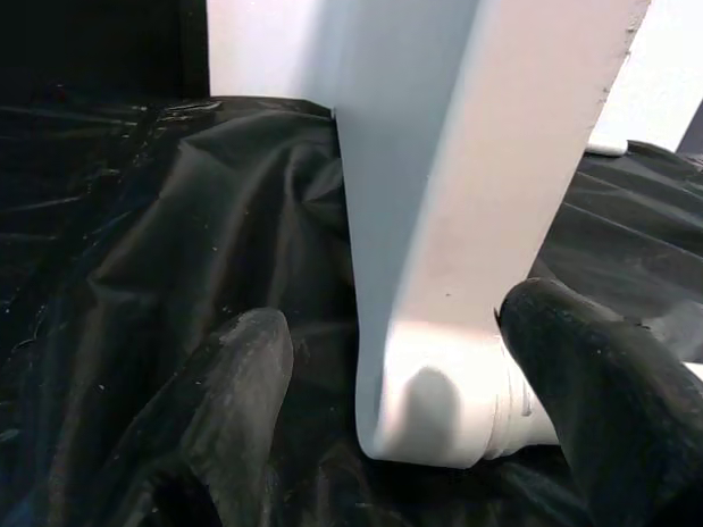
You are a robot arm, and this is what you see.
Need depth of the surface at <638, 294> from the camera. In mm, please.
approximately 304 millimeters
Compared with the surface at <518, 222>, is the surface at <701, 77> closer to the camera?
no
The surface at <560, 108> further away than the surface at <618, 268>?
no
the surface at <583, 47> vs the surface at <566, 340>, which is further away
the surface at <583, 47>
